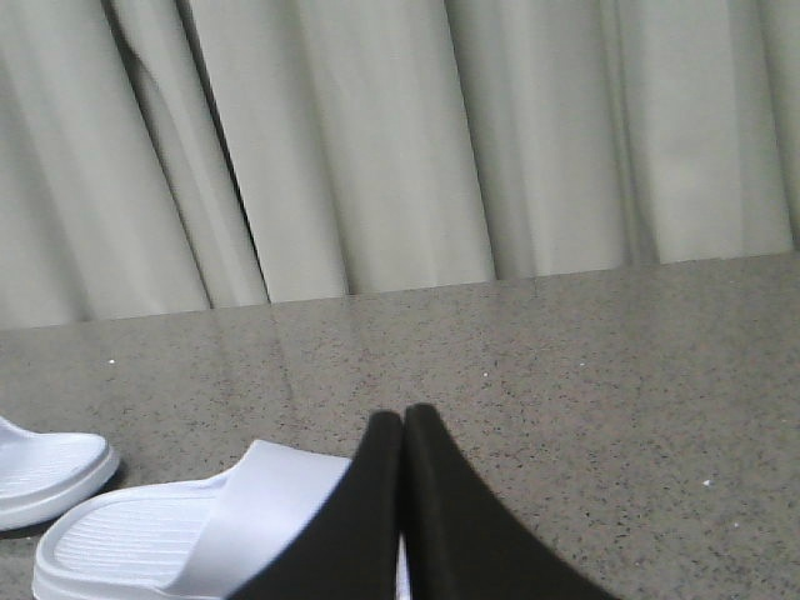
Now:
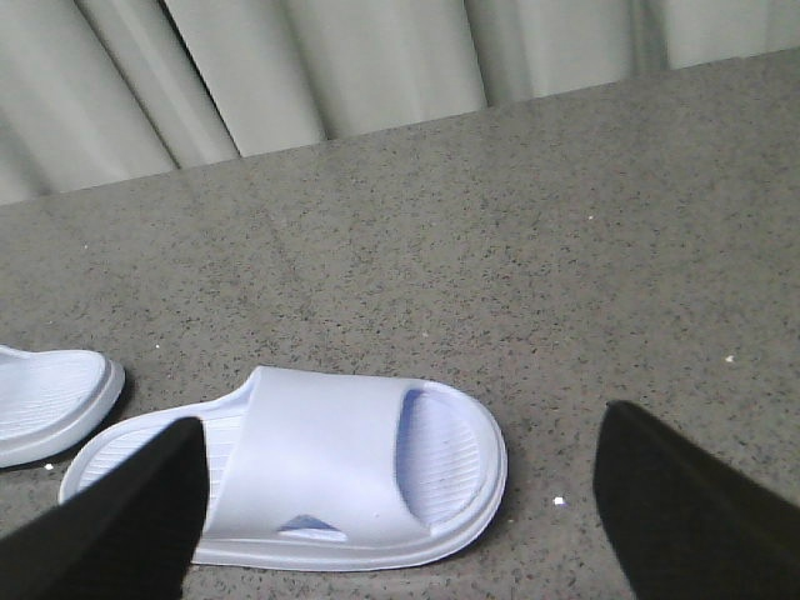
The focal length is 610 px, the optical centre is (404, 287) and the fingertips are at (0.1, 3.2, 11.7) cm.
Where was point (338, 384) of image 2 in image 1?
[327, 463]
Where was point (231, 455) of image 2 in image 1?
[208, 519]
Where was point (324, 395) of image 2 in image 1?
[313, 471]
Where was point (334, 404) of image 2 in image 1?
[321, 475]
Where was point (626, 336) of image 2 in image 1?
[609, 459]
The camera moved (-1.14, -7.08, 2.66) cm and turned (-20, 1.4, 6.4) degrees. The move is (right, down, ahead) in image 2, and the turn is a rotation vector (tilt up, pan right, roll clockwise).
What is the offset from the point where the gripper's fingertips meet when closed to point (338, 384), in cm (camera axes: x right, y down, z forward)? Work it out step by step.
Match in image 1: (327, 463)
Lens distortion: small
Without the rotation = (327, 463) rotated by (20, -1.4, -6.4) degrees = (323, 254)
Shift in y = 254 - 384 = -130 px
Pixels from centre = 254 - 287 = -33 px
Depth = (focal length * move down - pixels from centre * move ahead) / shift = (610 * (-7.08) - (-33) * 2.66) / (-130) = (-4318.8 - (-87.78)) / (-130) = -4231.02 / (-130) = 32.5 cm
Right of the camera = (x - centre x) * depth / focal length = (338 - 404) * 32.5 / 610 = -3.5 cm
Down from the camera = (y - centre y) * depth / focal length = (384 - 287) * 32.5 / 610 = 5.2 cm
From the fingertips = (right, down, depth) - fingertips = (-3.5, 5.2, 32.5) - (0.1, 3.2, 11.7) = (-3.6, 2.0, 20.8) cm
Would the fingertips close on that exact spot? no
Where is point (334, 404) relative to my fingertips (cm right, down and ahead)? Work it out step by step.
Match in image 1: (321, 475)
Lens distortion: small
Without the rotation = (321, 475) rotated by (20, -1.4, -6.4) degrees = (319, 266)
Shift in y = 266 - 404 = -138 px
Pixels from centre = 266 - 287 = -21 px
Depth = (focal length * move down - pixels from centre * move ahead) / shift = (610 * (-7.08) - (-21) * 2.66) / (-138) = (-4318.8 - (-55.86)) / (-138) = -4262.94 / (-138) = 30.9 cm
Right of the camera = (x - centre x) * depth / focal length = (334 - 404) * 30.9 / 610 = -3.5 cm
Down from the camera = (y - centre y) * depth / focal length = (404 - 287) * 30.9 / 610 = 5.9 cm
From the fingertips = (right, down, depth) - fingertips = (-3.5, 5.9, 30.9) - (0.1, 3.2, 11.7) = (-3.6, 2.7, 19.2) cm
Would the fingertips close on that exact spot? no
